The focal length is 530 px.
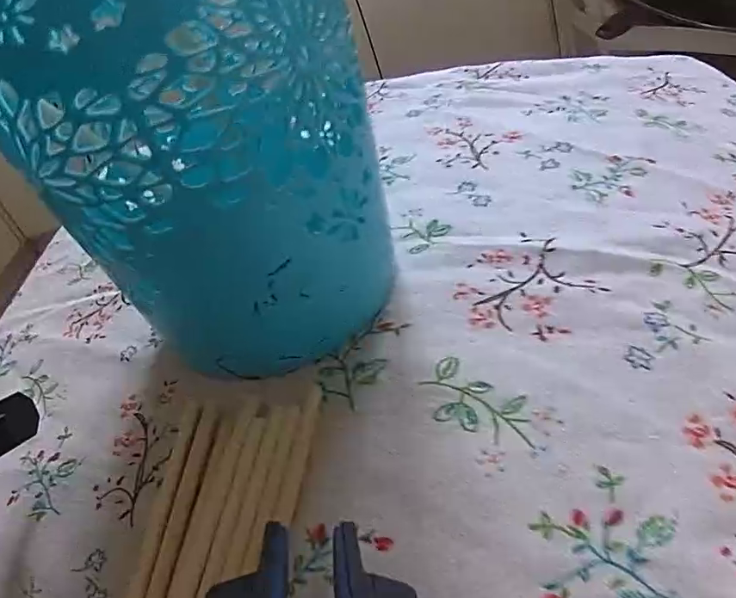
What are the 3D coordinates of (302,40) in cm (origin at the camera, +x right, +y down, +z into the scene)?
(-1.5, -6.8, 12.6)

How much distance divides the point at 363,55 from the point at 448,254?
91.3 cm

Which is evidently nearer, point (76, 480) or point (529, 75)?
point (76, 480)

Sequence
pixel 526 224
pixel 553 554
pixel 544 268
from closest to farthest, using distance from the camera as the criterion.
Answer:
1. pixel 553 554
2. pixel 544 268
3. pixel 526 224

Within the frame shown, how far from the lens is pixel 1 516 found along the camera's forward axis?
0.16 m

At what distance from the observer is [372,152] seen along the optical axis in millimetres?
172

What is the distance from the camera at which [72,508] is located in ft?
0.52

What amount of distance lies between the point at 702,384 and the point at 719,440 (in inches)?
0.79

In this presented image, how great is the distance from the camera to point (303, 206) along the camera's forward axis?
0.488 feet

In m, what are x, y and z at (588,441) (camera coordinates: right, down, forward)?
(0.062, 0.037, 0.135)

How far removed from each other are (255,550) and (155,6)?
0.458ft

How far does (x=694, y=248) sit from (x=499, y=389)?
0.349 feet

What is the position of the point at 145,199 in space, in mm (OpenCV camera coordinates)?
(-56, -28, 128)

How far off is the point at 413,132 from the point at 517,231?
0.12 metres

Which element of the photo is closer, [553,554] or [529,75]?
[553,554]

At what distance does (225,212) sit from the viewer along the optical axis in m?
0.14

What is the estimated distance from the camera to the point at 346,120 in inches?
5.96

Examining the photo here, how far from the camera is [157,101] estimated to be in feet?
0.36

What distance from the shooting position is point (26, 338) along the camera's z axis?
0.25m

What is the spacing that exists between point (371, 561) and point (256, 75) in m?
0.13

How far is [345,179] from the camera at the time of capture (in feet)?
0.52

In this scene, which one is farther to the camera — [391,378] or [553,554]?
[391,378]

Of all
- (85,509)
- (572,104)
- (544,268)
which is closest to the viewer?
(85,509)
